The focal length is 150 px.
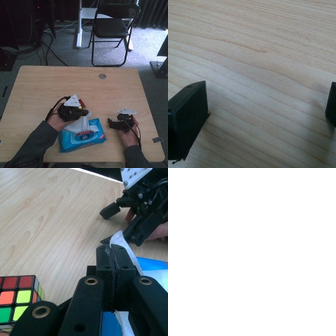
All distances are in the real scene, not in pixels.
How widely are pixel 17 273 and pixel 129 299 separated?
223mm

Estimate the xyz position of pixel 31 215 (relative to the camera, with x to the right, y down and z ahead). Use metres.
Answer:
(-0.115, -0.080, 0.341)

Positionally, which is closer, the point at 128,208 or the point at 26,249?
the point at 26,249

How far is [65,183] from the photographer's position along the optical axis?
418 mm

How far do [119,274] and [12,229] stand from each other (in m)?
0.293

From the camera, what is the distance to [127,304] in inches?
3.23

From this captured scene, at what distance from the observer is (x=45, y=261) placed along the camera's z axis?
272 millimetres

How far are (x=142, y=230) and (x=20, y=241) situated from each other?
22.3 centimetres

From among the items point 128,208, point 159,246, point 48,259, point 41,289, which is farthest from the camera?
point 128,208

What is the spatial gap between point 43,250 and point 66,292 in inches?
3.66

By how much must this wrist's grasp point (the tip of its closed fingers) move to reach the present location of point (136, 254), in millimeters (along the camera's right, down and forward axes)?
(82, -3, 171)

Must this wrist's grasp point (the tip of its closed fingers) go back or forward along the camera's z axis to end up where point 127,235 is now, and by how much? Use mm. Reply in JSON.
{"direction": "forward", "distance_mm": 133}

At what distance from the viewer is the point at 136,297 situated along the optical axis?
0.068 m

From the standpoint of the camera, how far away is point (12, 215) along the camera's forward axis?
0.340 m

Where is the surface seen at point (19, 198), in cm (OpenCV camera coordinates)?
(-15.4, -12.8, 37.5)

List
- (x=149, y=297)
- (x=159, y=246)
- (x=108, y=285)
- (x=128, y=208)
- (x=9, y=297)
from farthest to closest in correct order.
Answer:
(x=128, y=208)
(x=159, y=246)
(x=9, y=297)
(x=108, y=285)
(x=149, y=297)

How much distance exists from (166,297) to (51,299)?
199mm

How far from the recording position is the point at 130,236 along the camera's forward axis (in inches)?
9.47

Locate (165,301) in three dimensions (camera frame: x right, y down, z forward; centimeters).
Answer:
(3.2, 1.9, 5.7)

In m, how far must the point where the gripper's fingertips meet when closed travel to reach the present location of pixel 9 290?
0.131

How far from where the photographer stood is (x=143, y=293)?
6.3 cm

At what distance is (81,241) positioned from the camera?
300 millimetres

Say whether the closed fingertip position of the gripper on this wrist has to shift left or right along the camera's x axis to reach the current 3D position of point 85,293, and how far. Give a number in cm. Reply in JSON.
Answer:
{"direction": "left", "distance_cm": 1.7}

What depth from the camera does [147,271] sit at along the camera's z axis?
0.172m

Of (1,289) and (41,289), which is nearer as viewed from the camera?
(1,289)

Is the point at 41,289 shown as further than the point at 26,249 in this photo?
No
